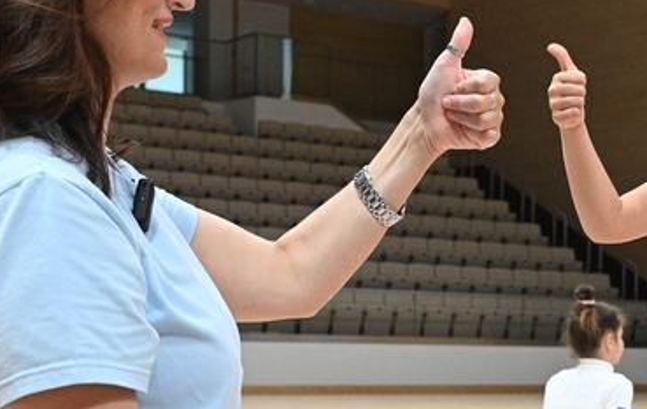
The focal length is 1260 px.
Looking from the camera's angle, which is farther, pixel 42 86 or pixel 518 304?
pixel 518 304

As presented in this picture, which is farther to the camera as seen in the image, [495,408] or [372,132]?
[372,132]

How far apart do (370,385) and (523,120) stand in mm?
6464

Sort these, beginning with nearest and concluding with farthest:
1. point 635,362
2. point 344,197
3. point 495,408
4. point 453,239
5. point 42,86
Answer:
1. point 42,86
2. point 344,197
3. point 495,408
4. point 635,362
5. point 453,239

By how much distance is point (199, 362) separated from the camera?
117 cm

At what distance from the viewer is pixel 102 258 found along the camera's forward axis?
106 centimetres

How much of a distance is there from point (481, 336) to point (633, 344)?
178 centimetres

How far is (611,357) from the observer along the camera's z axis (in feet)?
14.3

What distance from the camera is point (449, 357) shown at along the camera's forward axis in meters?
12.8

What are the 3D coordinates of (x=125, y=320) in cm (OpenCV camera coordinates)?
(-16, 9, 105)

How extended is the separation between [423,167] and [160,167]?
1337 centimetres

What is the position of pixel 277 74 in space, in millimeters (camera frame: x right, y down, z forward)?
(-630, -1807, 17621)

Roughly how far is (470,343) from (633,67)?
4.93m

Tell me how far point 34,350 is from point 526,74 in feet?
56.0

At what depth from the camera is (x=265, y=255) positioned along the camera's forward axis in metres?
1.61

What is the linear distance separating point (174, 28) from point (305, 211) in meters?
3.88

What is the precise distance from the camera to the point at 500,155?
717 inches

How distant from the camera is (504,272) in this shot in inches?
600

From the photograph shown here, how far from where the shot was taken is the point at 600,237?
2178mm

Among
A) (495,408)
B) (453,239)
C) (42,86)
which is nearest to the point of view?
(42,86)

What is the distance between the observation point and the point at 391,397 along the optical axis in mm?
11683

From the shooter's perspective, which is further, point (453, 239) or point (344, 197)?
point (453, 239)

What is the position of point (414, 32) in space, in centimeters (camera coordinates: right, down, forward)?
(147, -278, 2028)
